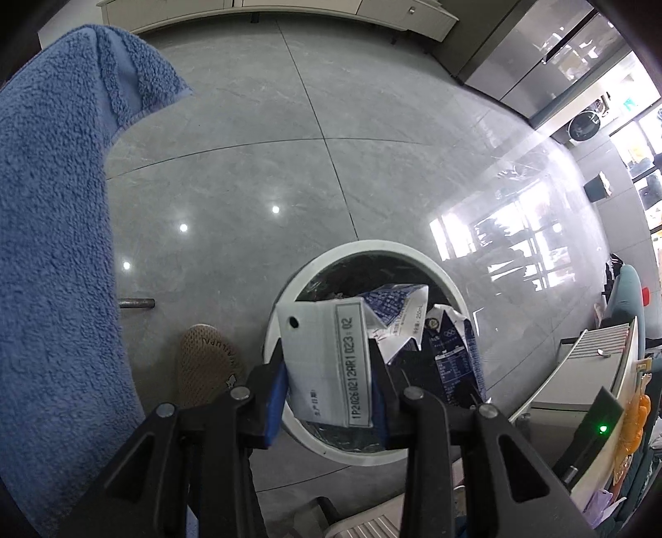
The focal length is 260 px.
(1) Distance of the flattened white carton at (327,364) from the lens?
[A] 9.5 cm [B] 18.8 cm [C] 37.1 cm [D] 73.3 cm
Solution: A
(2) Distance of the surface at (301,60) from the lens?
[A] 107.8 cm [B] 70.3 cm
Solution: B
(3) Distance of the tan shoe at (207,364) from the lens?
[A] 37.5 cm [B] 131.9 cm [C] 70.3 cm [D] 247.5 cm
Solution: A
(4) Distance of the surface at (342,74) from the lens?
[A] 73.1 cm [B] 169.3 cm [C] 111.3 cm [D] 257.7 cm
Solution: A
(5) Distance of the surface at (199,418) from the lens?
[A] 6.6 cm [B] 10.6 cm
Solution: A
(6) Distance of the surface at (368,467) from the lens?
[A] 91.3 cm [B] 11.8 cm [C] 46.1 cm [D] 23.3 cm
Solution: C
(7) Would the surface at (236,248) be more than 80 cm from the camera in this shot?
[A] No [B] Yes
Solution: A
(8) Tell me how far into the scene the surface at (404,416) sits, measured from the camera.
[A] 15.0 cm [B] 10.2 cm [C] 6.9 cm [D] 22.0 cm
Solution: C
